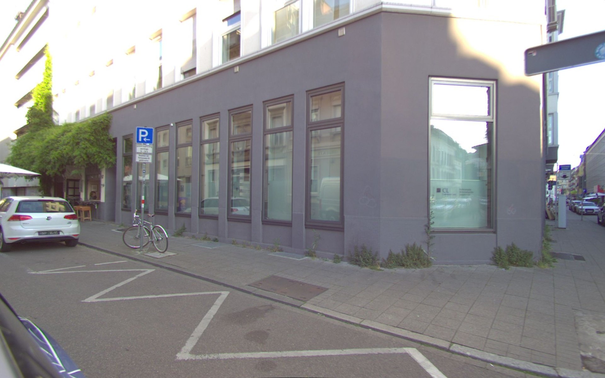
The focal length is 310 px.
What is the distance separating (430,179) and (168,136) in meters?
8.91

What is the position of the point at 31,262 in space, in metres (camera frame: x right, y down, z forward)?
(-6.00, 1.63, 7.09)

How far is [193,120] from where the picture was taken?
10.3 metres

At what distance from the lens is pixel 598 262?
7060 mm

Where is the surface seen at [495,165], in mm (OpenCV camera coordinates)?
(4151, -458, 6596)

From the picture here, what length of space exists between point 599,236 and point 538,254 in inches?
336

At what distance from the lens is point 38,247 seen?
30.4 ft

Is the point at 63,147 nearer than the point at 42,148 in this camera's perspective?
Yes

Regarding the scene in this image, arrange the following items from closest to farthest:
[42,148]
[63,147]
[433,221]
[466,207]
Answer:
[433,221]
[466,207]
[63,147]
[42,148]

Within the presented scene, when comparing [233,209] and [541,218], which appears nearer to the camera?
[541,218]

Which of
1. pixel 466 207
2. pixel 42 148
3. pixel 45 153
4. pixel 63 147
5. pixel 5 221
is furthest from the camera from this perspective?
pixel 42 148

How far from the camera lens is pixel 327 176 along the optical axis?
7.61 m

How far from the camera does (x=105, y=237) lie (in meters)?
10.8

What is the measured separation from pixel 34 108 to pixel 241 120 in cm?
1843

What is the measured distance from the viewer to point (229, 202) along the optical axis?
929 centimetres

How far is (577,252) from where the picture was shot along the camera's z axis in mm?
8180

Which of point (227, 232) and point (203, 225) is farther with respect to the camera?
point (203, 225)

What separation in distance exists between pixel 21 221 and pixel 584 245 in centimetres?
1591

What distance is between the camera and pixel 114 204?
1520cm

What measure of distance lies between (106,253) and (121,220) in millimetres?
5860

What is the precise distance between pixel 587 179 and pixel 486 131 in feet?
77.0

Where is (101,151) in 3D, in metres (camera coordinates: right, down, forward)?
(-8.94, -1.60, 14.34)

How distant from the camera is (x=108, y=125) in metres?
14.6
